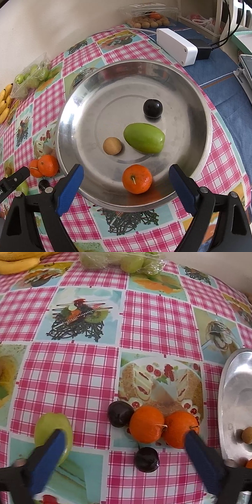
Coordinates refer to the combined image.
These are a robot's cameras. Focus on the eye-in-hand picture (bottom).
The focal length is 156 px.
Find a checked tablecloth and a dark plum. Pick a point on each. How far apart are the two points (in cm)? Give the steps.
Checked tablecloth: at (70, 380), depth: about 17.2 cm
Dark plum: at (120, 413), depth: about 15.0 cm
Gap in the image plane: about 6.7 cm
Depth gap = 17.2 - 15.0 = 2.2 cm
Distance = sqrt(gap in the image plane^2 + depth gap^2) = sqrt(6.7^2 + 2.2^2) = 7.1 cm
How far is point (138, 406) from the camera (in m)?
0.17
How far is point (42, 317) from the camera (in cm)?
19.6
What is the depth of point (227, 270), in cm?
28.3
